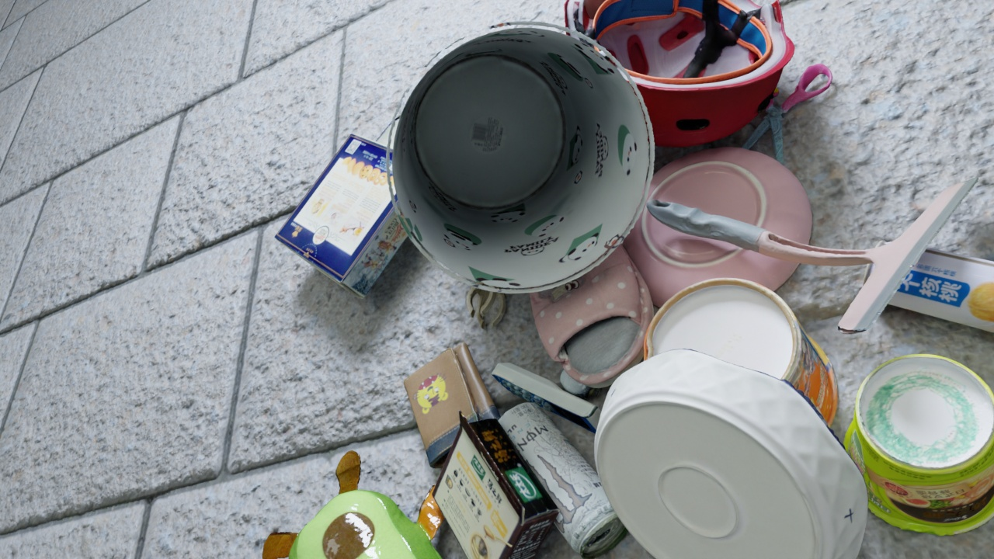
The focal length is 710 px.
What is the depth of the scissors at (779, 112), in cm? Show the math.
Opposite edges: (829, 69), (775, 157)
Actual span across the line of sight ≈ 10.9 cm
Span in pixels = √((829 − 775)² + (157 − 69)²) = 103 px
Distance from the camera = focal length × actual span / span in pixels = 710 × 10.9 / 103 = 75.1 cm
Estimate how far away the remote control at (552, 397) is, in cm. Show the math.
Opposite edges: (494, 368), (598, 419)
Actual span across the line of sight ≈ 11.4 cm
Span in pixels = √((598 − 494)² + (419 − 368)²) = 116 px
Distance from the camera = focal length × actual span / span in pixels = 710 × 11.4 / 116 = 69.8 cm
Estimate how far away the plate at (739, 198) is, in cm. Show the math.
Opposite edges: (627, 237), (811, 236)
Actual span across the line of sight ≈ 18.4 cm
Span in pixels = √((811 − 627)² + (237 − 236)²) = 184 px
Distance from the camera = focal length × actual span / span in pixels = 710 × 18.4 / 184 = 71.0 cm
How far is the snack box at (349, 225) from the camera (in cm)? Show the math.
Opposite edges: (384, 147), (303, 258)
Actual span across the line of sight ≈ 17.8 cm
Span in pixels = √((384 − 303)² + (258 − 147)²) = 137 px
Distance from the camera = focal length × actual span / span in pixels = 710 × 17.8 / 137 = 92.2 cm
